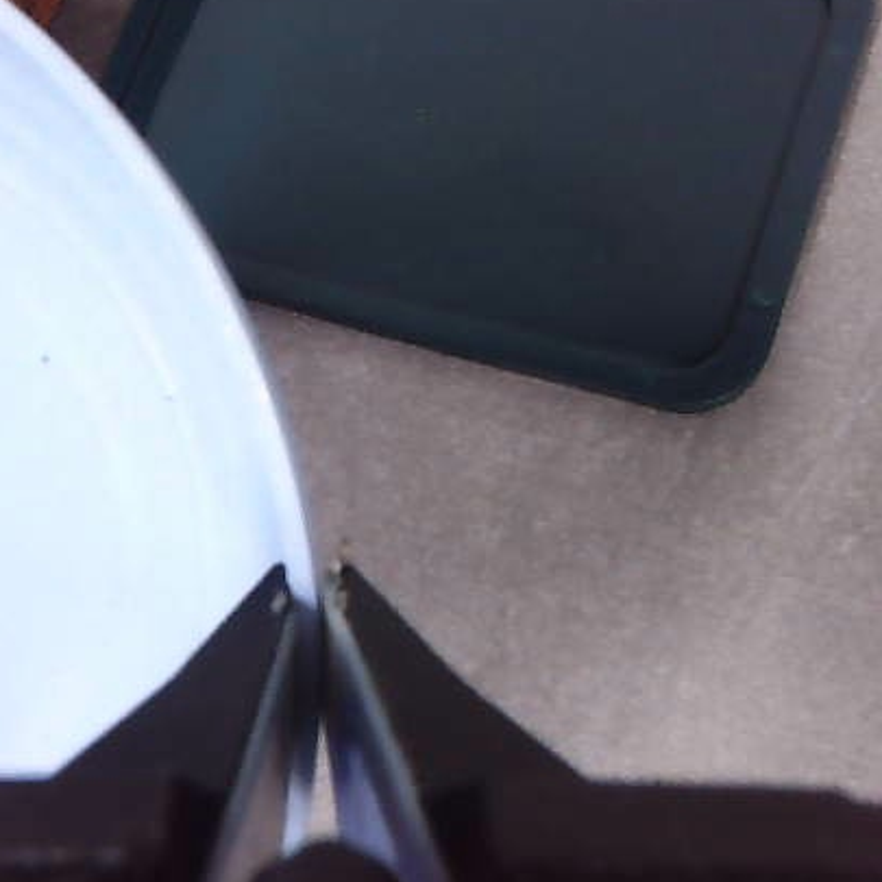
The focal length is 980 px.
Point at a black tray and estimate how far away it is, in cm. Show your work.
Position in the image: (508, 142)
Edges: (131, 17), (816, 196)
Size in the image = √((816 − 131)² + (196 − 17)²) = 708 px
True size ≈ 26.9 cm
Depth = focal length × true size / size in the image = 980 × 26.9 / 708 = 37.2 cm
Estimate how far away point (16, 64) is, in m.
0.134
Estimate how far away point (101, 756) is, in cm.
8.2
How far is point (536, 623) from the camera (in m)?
0.302
